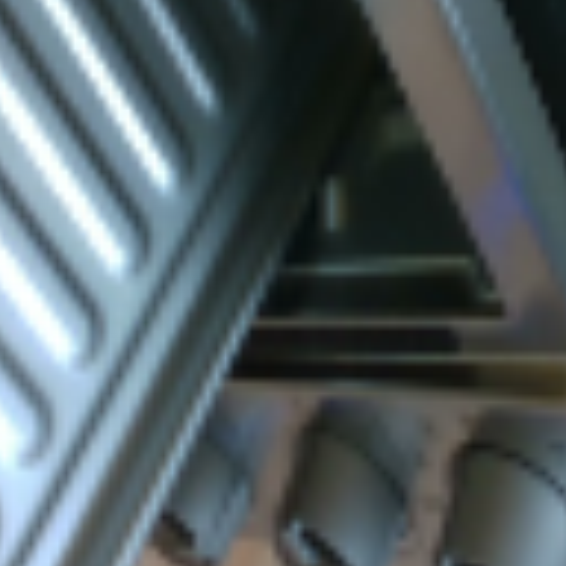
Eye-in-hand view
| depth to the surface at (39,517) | 0.264 m |
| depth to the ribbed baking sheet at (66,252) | 0.270 m |
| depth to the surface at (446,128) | 0.214 m |
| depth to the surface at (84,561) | 0.267 m |
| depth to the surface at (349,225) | 0.298 m |
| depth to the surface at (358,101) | 0.318 m |
